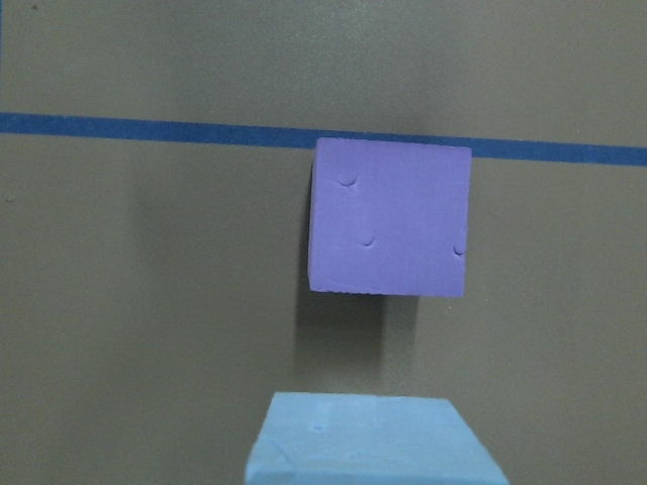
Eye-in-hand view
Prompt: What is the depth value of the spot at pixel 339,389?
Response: approximately 24.5 centimeters

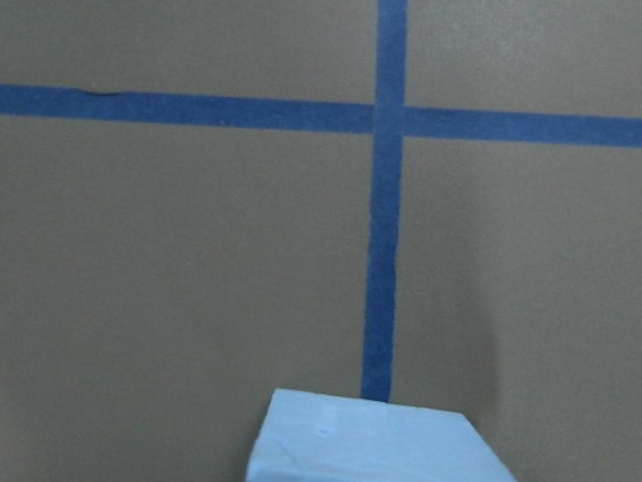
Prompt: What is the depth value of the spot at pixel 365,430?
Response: approximately 14.2 centimeters

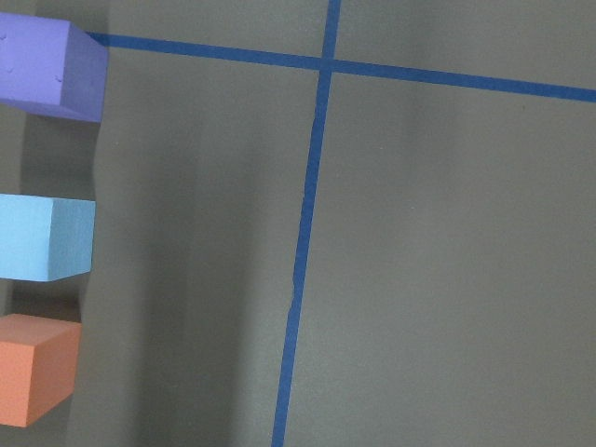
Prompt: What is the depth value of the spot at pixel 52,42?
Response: approximately 30.0 centimeters

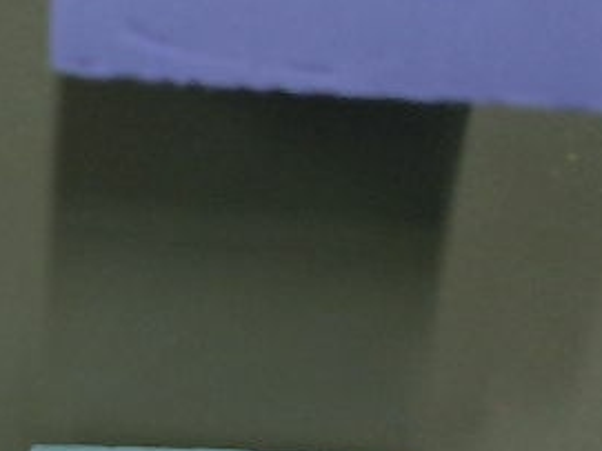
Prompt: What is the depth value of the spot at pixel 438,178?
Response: approximately 16.7 centimeters

